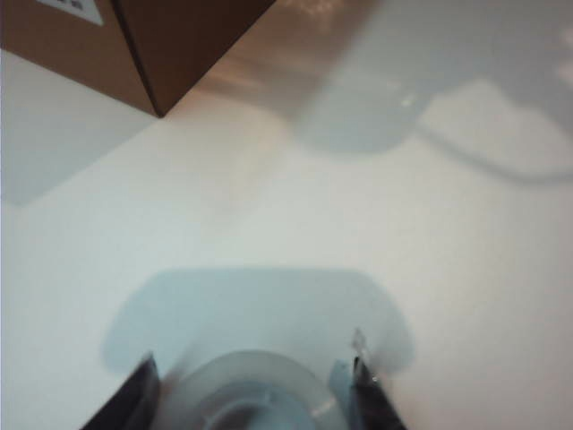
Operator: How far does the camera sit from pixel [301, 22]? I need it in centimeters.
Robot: about 18.1 cm
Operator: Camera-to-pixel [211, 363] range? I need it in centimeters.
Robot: about 10.5 cm
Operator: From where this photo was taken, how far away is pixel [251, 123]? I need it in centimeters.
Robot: about 15.4 cm
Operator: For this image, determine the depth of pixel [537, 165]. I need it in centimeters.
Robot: about 14.3 cm
